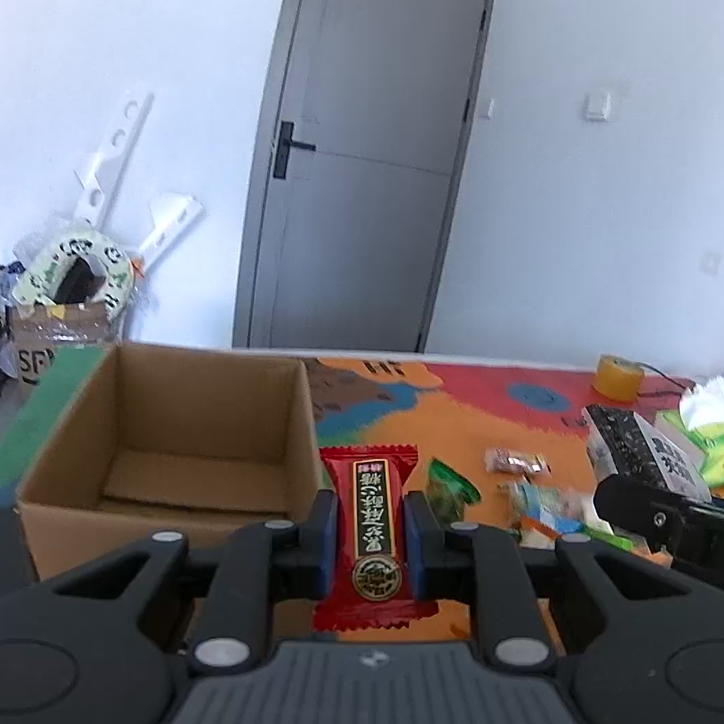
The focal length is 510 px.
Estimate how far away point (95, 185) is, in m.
1.478
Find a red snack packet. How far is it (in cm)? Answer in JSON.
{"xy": [370, 507], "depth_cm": 13.5}
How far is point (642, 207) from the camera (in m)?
1.086
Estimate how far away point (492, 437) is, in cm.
53.7
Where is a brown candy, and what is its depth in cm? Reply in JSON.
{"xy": [515, 462], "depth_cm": 46.6}
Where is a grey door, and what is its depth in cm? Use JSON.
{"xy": [370, 150], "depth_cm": 183.0}
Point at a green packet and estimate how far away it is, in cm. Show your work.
Pixel: (450, 488)
Opposite edges: (427, 476), (464, 511)
Span in the image = sqrt((464 - 427)^2 + (511 - 476)^2) = 51 px
Real span ≈ 3.9 cm
Distance from the camera = focal length * real span / span in the image = 510 * 3.9 / 51 = 39.0 cm
